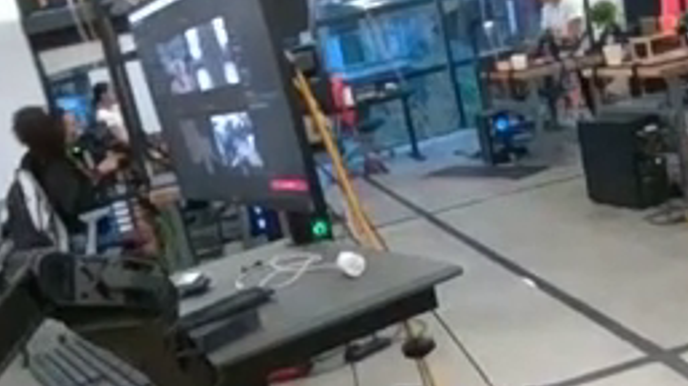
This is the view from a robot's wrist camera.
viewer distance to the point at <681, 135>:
16 feet.
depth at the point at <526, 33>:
20 feet.
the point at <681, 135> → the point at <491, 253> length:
4 feet.
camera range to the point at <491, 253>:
16 feet.
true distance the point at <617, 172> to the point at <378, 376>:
8 feet.
